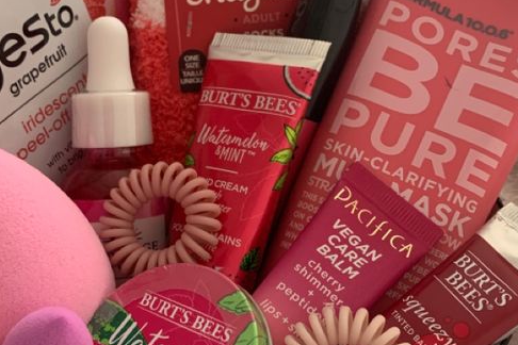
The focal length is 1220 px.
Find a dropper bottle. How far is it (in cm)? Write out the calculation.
Position in the image: (112, 132)
Opposite edges: (101, 19), (146, 245)
Size in pixels = √((146 − 101)² + (245 − 19)²) = 230 px
Actual size ≈ 8.1 cm
Depth = focal length × actual size ÷ size in pixels = 1220 × 8.1 ÷ 230 = 43.0 cm
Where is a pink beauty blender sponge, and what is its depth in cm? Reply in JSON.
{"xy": [10, 244], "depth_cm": 37.7}
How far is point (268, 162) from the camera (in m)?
0.419
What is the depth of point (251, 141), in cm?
42.1
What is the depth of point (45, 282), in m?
0.375
